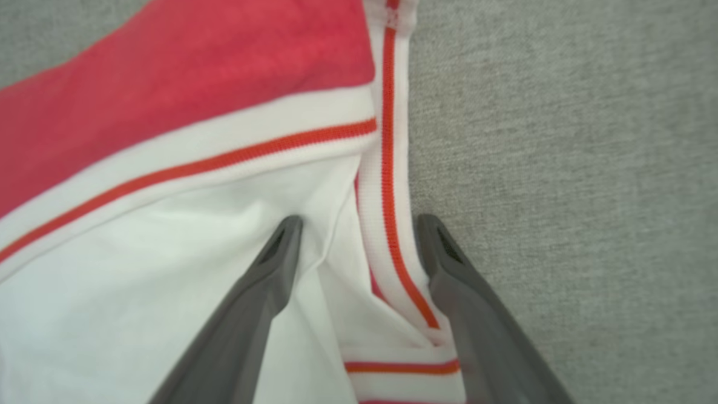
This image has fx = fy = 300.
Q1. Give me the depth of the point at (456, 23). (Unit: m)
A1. Depth: 0.089 metres.

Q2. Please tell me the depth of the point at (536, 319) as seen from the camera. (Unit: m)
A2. It's about 0.094 metres away.

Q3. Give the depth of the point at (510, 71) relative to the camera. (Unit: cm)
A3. Depth: 8.8 centimetres.

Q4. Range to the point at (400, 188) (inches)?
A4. It's roughly 3.7 inches from the lens.

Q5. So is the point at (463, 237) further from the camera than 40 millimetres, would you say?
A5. Yes.

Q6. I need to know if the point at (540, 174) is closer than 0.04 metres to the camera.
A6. No.

